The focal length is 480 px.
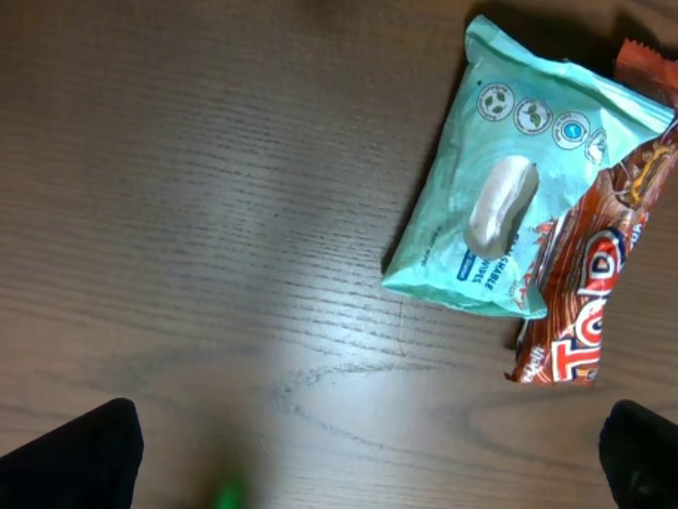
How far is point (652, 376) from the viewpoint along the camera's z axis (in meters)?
0.278

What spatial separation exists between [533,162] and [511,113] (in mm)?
20

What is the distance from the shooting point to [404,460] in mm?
317

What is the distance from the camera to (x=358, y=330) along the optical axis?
0.267 metres

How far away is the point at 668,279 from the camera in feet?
0.808

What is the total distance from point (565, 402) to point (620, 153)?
0.573 feet

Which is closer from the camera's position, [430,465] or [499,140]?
[499,140]

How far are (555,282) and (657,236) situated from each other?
6.5cm

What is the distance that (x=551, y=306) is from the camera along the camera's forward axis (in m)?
0.228

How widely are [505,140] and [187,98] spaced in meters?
0.134

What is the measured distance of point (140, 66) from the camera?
0.676ft

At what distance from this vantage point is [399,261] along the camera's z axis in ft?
0.745

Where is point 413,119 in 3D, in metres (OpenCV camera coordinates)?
(0.033, -0.060, 0.212)

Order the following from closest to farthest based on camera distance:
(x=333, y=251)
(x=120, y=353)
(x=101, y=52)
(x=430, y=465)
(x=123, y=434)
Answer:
(x=123, y=434)
(x=101, y=52)
(x=333, y=251)
(x=120, y=353)
(x=430, y=465)

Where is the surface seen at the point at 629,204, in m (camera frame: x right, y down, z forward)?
(0.125, -0.022, 0.199)

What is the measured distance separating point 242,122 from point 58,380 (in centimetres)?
19.4

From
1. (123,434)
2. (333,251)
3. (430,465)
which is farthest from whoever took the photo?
(430,465)

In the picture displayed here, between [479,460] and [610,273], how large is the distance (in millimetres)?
171

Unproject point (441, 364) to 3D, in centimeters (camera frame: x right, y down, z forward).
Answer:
(6.0, 6.4, 27.7)

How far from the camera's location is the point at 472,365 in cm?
27.7

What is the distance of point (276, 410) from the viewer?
0.297 meters

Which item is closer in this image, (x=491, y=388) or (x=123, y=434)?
(x=123, y=434)

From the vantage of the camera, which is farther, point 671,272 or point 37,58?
point 671,272
